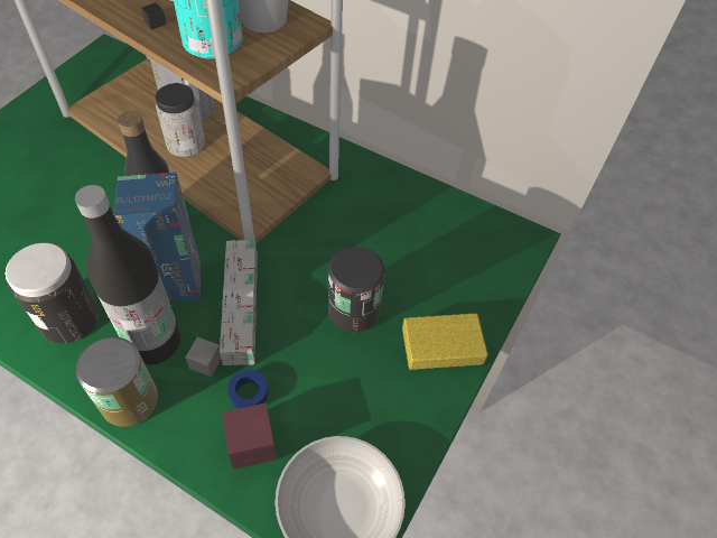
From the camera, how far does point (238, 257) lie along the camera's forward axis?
933 millimetres

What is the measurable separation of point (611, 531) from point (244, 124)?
1290 millimetres

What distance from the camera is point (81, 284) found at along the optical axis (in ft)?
2.750

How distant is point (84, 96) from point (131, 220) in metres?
0.509

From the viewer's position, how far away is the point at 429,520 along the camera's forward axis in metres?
1.584

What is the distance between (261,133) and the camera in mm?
1121

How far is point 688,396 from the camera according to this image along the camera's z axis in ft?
5.943

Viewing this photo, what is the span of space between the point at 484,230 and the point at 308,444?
45.4cm

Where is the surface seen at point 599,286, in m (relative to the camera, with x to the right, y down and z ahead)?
(0.739, 0.053, 2.013)

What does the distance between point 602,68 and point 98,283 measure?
0.701 metres

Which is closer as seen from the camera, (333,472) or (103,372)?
(103,372)

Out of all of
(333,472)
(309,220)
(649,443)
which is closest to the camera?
(333,472)

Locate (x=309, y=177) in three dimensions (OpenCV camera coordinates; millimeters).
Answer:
(-81, -151, 1065)

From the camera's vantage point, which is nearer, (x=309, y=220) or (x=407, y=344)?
(x=407, y=344)

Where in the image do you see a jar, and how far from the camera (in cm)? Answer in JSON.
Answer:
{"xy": [179, 119], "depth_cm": 100.8}

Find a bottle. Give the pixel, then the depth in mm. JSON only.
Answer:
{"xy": [127, 280], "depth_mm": 718}

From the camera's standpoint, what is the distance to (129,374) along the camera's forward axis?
74.2 cm

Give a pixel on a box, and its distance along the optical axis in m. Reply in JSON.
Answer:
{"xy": [161, 229], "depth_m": 0.798}

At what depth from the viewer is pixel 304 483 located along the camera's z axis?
0.779 metres

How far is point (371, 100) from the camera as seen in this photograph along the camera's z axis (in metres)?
1.138

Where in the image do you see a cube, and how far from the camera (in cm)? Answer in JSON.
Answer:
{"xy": [204, 356], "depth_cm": 84.5}
